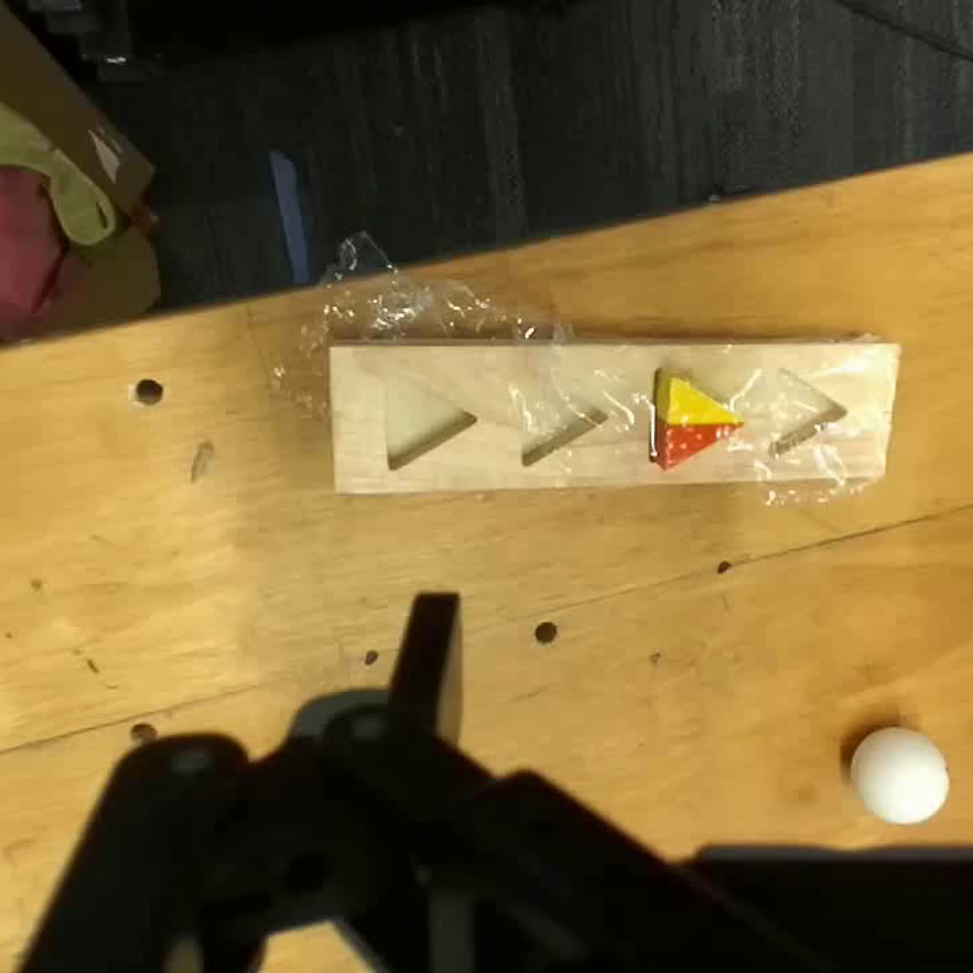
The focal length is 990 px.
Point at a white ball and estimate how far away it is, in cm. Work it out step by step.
Pixel: (896, 758)
Edge pixels: (862, 801), (939, 750)
Size in the image = √((939 − 862)² + (801 − 750)²) = 92 px
Real size ≈ 3.9 cm
Distance from the camera = focal length × real size / size in the image = 990 × 3.9 / 92 = 42.0 cm
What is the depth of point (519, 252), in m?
0.359
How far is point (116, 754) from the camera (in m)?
0.381
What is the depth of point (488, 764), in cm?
41.0
